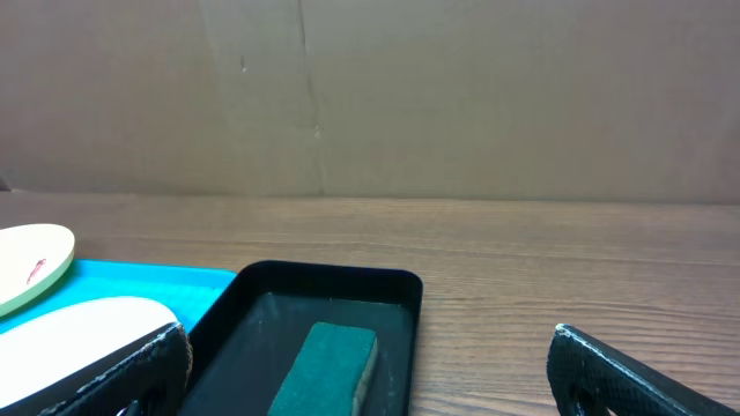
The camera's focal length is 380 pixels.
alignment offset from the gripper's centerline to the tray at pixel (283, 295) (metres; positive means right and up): [-0.091, -0.183]
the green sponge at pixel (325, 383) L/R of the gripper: left
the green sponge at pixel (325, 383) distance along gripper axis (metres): 0.119
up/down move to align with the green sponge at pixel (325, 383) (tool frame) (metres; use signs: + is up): -0.155
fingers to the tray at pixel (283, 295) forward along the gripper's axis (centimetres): 25.5
